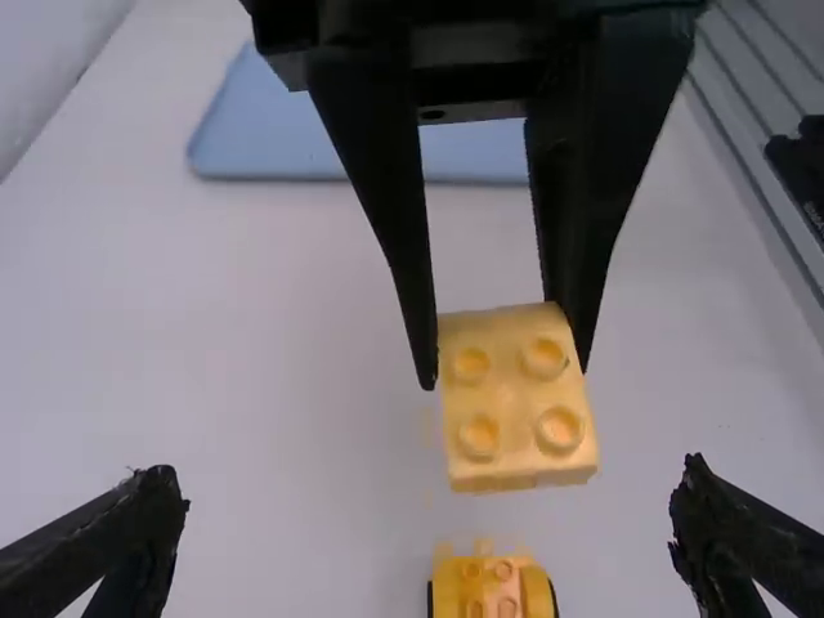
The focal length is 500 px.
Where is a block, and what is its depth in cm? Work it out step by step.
Location: (519, 428)
Endpoints: (507, 308), (525, 487)
Apparent size = sqrt((525 - 507)^2 + (487 - 308)^2) = 180 px
True size ≈ 4.2 cm
Depth = focal length * true size / apparent size = 500 * 4.2 / 180 = 11.7 cm
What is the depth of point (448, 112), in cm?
14.2
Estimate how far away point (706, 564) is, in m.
0.085
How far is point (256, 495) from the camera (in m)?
0.292
